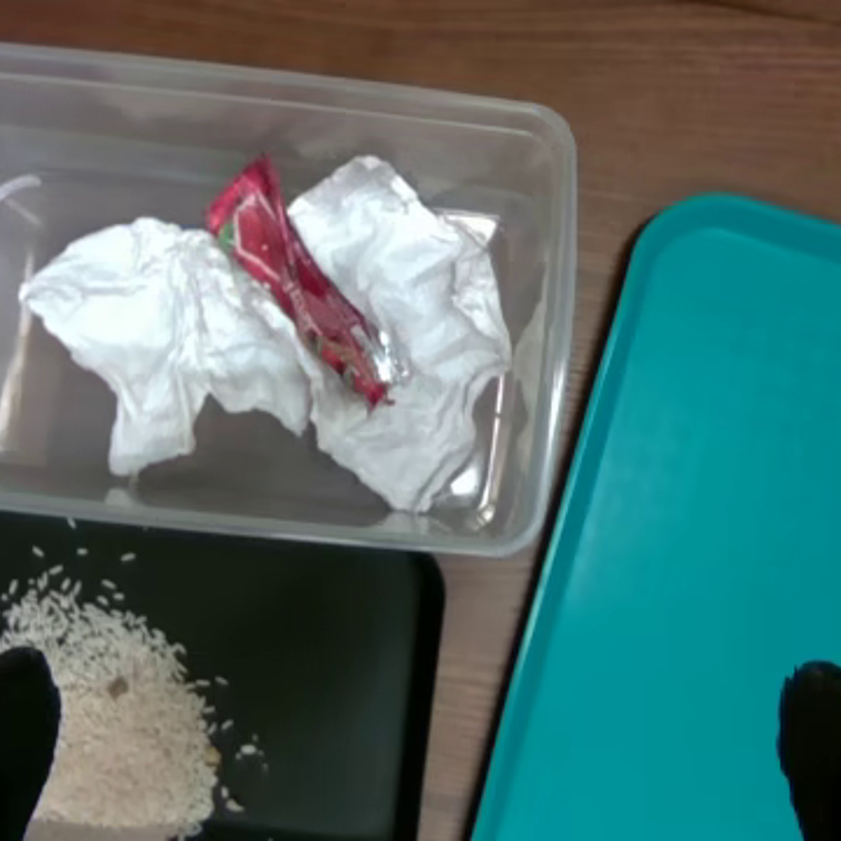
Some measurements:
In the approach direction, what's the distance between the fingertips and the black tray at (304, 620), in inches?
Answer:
around 9.3 inches
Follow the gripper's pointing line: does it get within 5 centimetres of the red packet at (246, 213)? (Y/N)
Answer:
N
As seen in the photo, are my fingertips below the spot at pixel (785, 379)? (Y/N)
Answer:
Y
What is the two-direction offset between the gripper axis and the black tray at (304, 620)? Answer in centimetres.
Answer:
left 6.1 centimetres, down 19.2 centimetres
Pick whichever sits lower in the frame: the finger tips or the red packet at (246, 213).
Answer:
the finger tips
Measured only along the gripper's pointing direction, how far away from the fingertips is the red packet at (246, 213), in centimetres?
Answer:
around 30.3 centimetres
